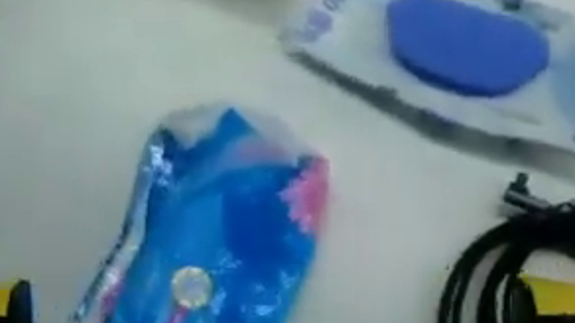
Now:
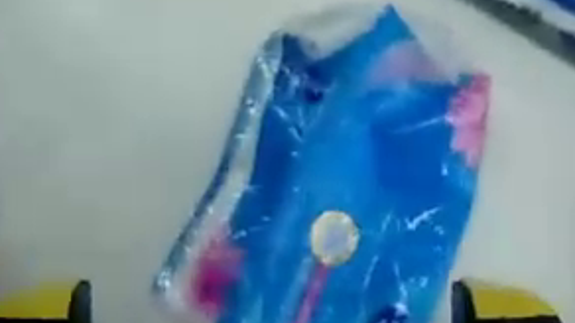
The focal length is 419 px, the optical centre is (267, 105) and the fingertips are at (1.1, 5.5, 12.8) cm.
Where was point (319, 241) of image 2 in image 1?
[179, 290]
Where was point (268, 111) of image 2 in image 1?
[155, 187]
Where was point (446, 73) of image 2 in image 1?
[287, 157]
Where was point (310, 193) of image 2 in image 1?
[173, 254]
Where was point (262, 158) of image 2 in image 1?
[150, 224]
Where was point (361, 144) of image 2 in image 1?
[214, 216]
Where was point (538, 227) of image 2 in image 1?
[373, 283]
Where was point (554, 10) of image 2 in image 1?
[413, 87]
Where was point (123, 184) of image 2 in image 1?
[56, 237]
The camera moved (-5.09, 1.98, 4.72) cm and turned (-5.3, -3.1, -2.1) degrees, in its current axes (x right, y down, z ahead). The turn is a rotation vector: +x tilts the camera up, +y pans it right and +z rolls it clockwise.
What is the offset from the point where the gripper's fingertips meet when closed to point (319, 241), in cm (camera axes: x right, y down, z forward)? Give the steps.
In image 1: (179, 290)
Lens distortion: too large to triangulate
Depth by eye ~ 13.5 cm
Right of the camera ~ 1.8 cm
Down from the camera ~ 4.6 cm
From the fingertips = (right, down, depth) - fingertips = (1.8, 4.6, 13.5) - (1.1, 5.5, 12.8) = (0.7, -0.9, 0.7) cm
Between the fingers? maybe
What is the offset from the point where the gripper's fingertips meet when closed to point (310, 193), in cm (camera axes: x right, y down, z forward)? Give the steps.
In image 1: (173, 254)
Lens distortion: too large to triangulate
Depth by eye ~ 13.6 cm
Right of the camera = (x - centre x) * depth / focal length = (310 - 267) * 13.6 / 419 = 1.4 cm
Down from the camera = (y - centre y) * depth / focal length = (193 - 105) * 13.6 / 419 = 2.9 cm
From the fingertips = (right, down, depth) - fingertips = (1.4, 2.9, 13.6) - (1.1, 5.5, 12.8) = (0.3, -2.6, 0.8) cm
Between the fingers? no
